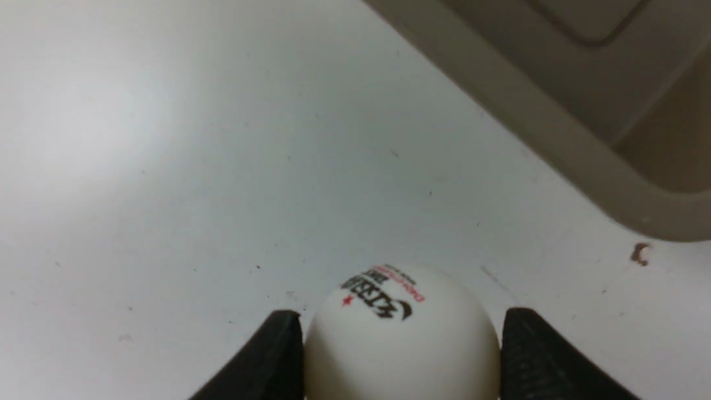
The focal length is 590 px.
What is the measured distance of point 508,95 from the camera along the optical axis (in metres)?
0.182

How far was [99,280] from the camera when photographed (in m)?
0.288

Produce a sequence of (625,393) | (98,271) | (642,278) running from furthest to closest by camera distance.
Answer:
(98,271) > (642,278) > (625,393)

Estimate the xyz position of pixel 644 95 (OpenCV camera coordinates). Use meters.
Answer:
(0.131, -0.047, 0.264)

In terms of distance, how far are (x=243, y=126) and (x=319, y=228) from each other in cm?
6.1

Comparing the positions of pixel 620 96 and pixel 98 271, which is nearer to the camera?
pixel 620 96

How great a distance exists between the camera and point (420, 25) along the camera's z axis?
0.603 feet

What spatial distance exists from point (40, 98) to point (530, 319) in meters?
0.272

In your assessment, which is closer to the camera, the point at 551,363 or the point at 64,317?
the point at 551,363

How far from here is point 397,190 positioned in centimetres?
27.6

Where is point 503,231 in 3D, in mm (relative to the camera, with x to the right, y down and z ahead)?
(68, 14, 270)

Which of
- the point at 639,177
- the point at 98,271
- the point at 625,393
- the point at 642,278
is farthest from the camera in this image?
the point at 98,271

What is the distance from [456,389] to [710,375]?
216mm

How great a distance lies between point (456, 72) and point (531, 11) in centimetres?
10.8

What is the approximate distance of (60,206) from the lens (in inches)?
11.49

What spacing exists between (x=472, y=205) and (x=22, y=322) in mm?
221

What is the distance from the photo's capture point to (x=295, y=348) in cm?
10.8

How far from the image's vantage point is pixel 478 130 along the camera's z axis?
0.895 feet

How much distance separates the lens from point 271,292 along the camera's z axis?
280 millimetres

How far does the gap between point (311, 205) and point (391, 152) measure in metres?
0.045

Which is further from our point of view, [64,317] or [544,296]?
[64,317]

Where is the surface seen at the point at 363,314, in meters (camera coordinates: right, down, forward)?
(0.001, 0.021, 0.109)

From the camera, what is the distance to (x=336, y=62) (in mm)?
280
